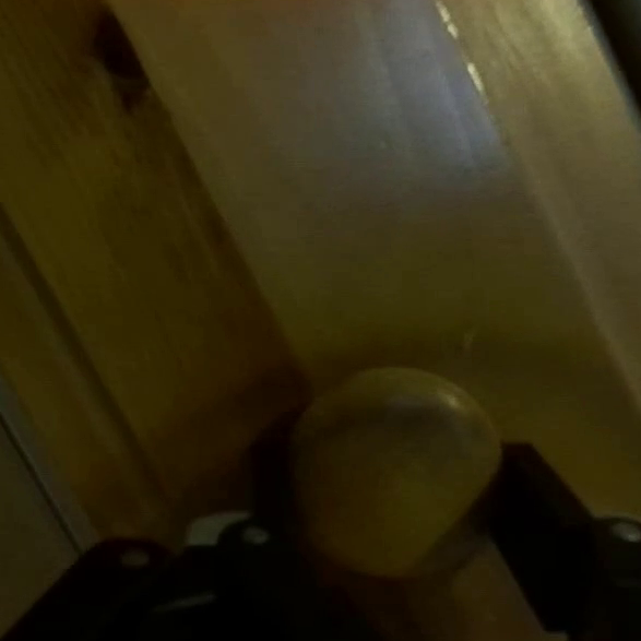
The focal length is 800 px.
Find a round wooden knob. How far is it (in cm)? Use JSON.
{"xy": [392, 447], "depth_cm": 15.9}
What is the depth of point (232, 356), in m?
0.177
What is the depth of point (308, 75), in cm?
16.6
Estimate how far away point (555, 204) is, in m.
0.167
